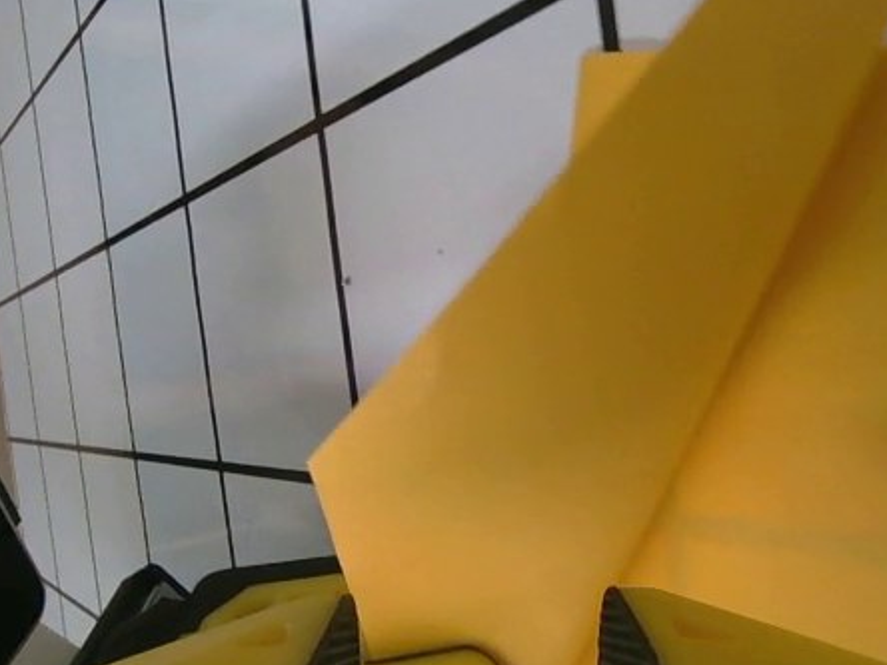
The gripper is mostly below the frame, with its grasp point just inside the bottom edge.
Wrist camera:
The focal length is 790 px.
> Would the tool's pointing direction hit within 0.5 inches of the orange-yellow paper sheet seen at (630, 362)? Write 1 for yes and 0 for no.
0
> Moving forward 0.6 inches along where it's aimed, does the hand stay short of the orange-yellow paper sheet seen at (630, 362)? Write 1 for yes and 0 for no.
1
